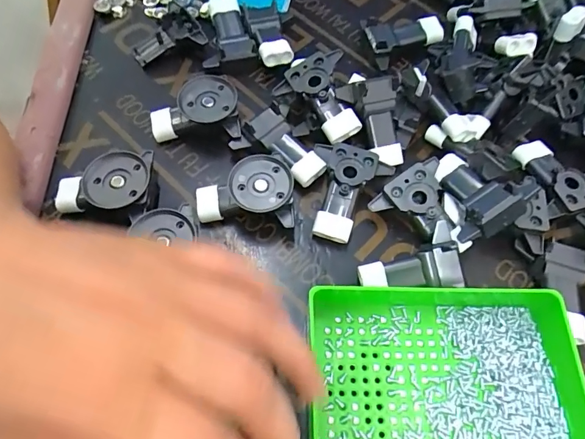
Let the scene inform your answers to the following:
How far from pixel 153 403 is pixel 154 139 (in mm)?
233

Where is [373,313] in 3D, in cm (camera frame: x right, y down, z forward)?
(5.0, 5.8, 26.0)

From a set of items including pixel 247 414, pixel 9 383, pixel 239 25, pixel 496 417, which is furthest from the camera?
pixel 239 25

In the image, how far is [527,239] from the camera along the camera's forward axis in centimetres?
28.4

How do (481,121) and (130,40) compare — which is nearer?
(481,121)

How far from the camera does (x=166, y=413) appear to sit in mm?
123

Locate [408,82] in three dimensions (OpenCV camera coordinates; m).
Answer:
(0.086, -0.102, 0.312)

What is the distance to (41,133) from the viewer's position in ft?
1.015

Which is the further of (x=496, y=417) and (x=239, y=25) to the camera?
(x=239, y=25)

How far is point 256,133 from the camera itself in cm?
30.1

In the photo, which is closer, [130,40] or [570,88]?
[570,88]

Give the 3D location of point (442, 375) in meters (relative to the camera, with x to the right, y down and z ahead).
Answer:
(0.087, 0.091, 0.246)

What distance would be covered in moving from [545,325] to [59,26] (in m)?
0.421

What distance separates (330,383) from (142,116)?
0.780 ft

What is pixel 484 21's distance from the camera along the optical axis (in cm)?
35.9

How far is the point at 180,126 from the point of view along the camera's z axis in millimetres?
309

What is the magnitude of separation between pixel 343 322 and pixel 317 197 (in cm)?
9.5

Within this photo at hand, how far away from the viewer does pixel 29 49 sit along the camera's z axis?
1579 millimetres

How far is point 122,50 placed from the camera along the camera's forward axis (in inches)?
14.12

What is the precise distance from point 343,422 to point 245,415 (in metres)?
0.117

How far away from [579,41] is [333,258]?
0.273 meters

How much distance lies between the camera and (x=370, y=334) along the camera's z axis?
255mm

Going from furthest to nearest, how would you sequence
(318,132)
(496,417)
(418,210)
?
(318,132) → (418,210) → (496,417)
